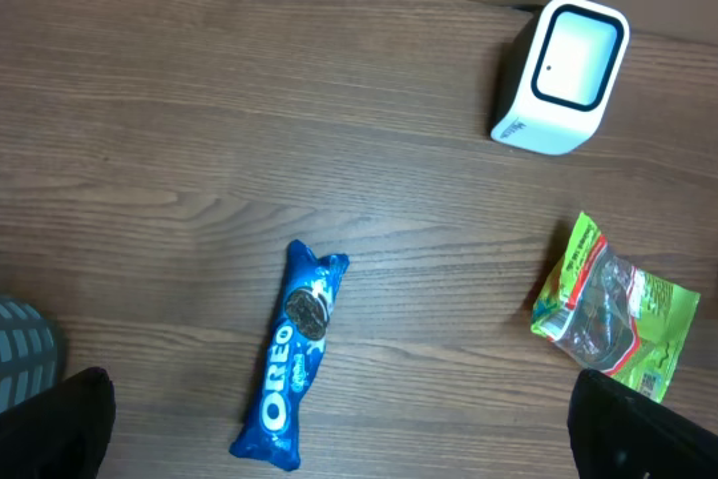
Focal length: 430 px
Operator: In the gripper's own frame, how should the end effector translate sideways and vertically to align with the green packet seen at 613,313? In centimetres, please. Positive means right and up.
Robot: 27.0, -17.4
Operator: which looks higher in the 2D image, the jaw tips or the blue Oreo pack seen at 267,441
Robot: the jaw tips
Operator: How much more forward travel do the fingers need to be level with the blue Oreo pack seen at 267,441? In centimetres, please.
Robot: 17.8
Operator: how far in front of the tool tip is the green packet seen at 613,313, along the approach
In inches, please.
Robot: 10.8
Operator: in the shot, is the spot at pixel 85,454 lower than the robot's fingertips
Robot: yes
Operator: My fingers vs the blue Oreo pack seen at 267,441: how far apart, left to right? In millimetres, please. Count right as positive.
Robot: -56
